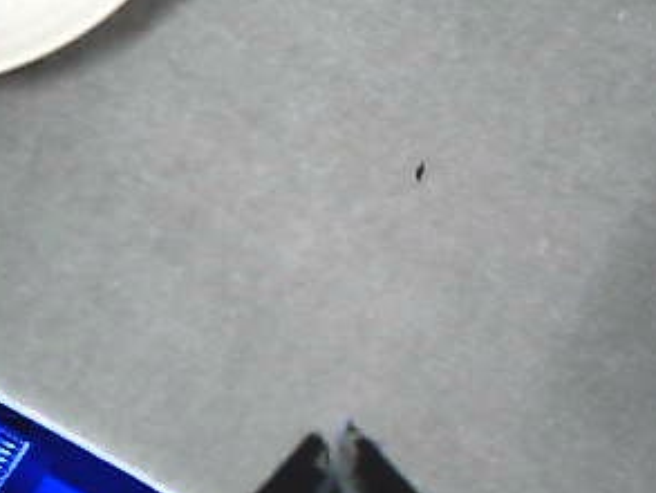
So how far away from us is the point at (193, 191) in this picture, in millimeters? Roughly 327 mm.
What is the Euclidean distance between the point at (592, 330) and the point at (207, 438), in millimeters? Somewhere around 129 mm.
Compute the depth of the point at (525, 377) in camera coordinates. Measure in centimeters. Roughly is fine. Roughly 33 cm from the viewpoint.
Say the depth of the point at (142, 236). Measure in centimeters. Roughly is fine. Close to 32 cm.
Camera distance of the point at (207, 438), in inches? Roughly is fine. That's 12 in.
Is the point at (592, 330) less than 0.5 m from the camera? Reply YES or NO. YES
